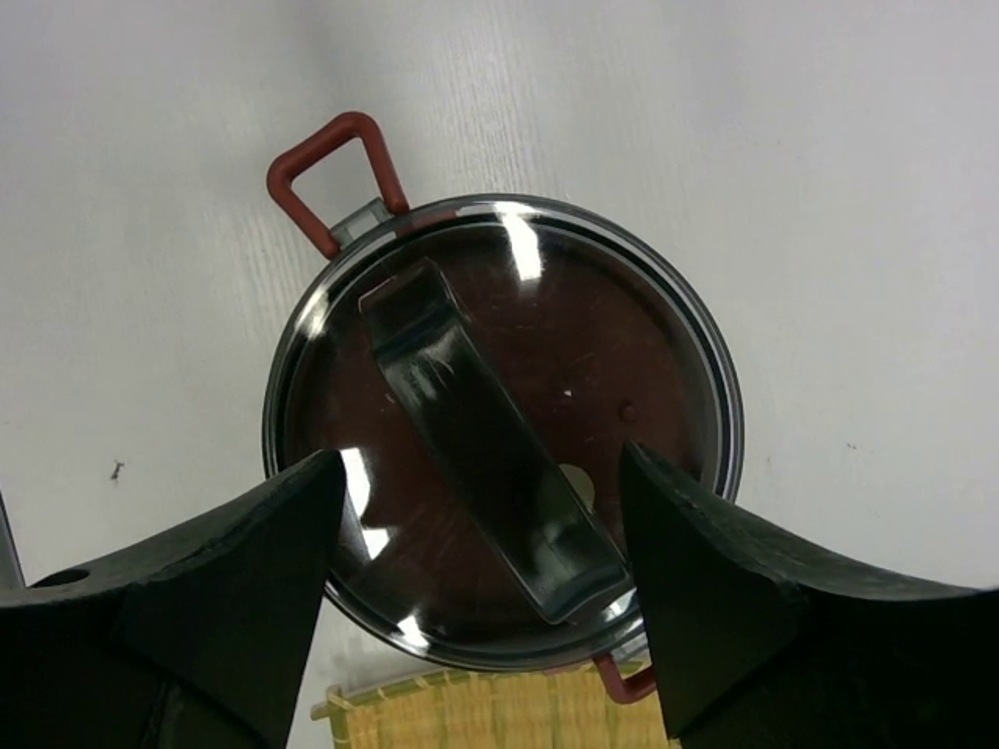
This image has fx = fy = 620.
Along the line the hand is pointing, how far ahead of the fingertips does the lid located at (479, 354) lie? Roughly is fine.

2 centimeters forward.

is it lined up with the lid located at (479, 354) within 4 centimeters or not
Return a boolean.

True

